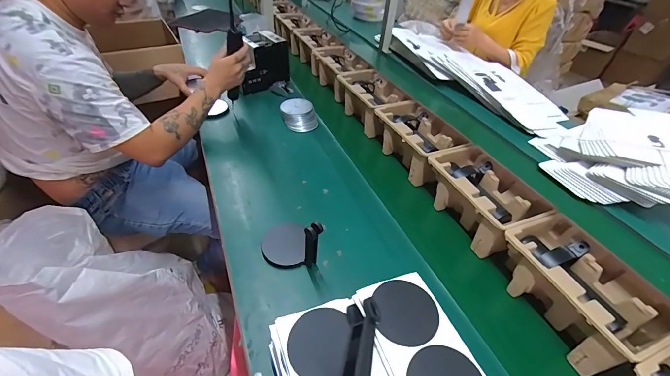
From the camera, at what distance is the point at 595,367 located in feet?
1.499

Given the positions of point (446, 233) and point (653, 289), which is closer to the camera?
point (653, 289)

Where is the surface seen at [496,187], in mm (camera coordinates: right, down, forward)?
(339, -2, 659)

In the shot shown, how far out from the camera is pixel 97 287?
2.143 feet

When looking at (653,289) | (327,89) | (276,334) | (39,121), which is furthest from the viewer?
(327,89)

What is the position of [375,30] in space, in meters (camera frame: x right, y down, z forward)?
(0.280, -1.101, 2.189)

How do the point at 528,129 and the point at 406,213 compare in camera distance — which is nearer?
the point at 406,213

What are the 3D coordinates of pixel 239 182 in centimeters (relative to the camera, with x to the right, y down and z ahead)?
(-22.2, -1.2, 73.1)

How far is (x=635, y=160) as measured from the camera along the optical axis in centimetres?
78.6

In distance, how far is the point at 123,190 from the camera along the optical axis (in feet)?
2.870

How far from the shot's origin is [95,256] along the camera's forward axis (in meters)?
0.767

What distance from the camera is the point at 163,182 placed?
934 mm

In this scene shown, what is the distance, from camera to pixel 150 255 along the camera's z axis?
951mm

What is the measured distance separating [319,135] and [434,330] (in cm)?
62.9

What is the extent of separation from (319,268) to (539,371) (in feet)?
1.349

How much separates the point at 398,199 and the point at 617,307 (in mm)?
451

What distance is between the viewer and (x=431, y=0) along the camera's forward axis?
247.5cm

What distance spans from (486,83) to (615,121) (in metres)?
0.405

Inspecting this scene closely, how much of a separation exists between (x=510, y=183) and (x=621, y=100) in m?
2.061

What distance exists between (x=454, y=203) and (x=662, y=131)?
2.309 feet

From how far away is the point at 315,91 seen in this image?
1.314 m

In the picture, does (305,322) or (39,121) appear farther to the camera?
(39,121)

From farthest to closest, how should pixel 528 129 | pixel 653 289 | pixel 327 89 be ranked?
1. pixel 327 89
2. pixel 528 129
3. pixel 653 289
